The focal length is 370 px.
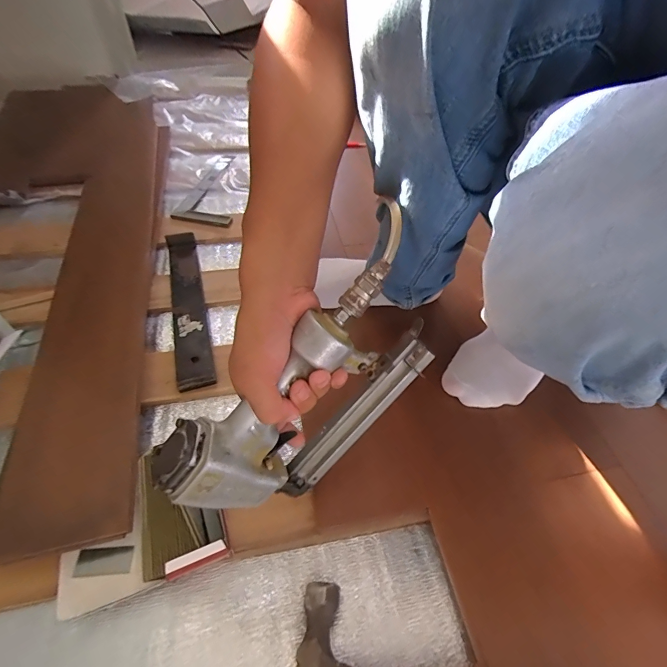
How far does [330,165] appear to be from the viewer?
12.38 inches

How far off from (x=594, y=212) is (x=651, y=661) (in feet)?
1.623

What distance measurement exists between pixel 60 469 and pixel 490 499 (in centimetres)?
50.9

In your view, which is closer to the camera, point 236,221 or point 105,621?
point 105,621

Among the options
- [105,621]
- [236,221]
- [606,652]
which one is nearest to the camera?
[105,621]

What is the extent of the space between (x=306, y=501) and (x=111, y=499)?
206mm

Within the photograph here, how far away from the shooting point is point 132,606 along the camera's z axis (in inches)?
13.69

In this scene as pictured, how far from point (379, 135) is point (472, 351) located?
324 mm

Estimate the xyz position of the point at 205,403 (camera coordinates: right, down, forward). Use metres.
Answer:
(-0.169, 0.092, 0.491)

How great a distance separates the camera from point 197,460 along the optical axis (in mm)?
295

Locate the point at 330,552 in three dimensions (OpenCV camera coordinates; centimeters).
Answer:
(-0.3, 23.2, 39.4)

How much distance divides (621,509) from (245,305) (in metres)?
0.470

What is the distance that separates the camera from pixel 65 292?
52.7cm

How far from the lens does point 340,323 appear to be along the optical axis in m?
0.303

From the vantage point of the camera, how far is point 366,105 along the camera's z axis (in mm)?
271

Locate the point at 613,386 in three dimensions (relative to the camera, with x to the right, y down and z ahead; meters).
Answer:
(0.139, 0.027, 0.185)

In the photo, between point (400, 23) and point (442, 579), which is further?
point (442, 579)

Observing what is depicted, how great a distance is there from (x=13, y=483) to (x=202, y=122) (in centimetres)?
91.5

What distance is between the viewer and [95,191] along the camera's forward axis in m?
0.789

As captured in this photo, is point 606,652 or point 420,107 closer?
point 420,107

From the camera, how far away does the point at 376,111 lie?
26.3cm

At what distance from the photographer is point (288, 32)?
0.279 meters

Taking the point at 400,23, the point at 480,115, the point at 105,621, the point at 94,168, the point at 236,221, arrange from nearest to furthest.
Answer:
the point at 400,23
the point at 480,115
the point at 105,621
the point at 236,221
the point at 94,168
